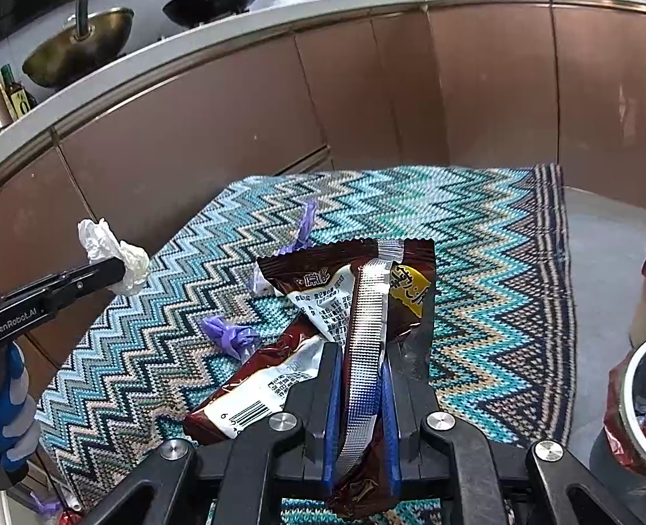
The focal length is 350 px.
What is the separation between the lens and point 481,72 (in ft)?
3.228

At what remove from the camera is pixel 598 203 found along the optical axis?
36.61 inches

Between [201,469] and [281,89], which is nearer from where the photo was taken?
[201,469]

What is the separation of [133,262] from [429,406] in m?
0.229

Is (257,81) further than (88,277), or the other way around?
(257,81)

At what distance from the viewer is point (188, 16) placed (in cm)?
77.6

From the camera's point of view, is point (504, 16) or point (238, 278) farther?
point (504, 16)

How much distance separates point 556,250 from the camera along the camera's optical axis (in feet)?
0.987

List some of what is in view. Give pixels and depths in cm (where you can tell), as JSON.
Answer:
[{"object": "brown snack wrapper", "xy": [353, 294]}, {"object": "kitchen counter", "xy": [295, 15], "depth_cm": 67.8}]

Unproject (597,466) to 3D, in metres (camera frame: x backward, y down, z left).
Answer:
(-0.410, 0.374, -0.480)

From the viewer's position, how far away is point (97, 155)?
52.1 centimetres

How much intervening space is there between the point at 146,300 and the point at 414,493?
1.596 ft

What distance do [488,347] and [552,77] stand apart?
102.1cm

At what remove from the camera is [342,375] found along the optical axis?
101 millimetres

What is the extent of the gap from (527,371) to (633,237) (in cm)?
105.4

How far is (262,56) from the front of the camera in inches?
26.71

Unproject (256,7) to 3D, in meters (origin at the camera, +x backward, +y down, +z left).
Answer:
(-1.123, -1.009, 0.295)

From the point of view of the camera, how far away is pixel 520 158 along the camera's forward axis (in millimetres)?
1079
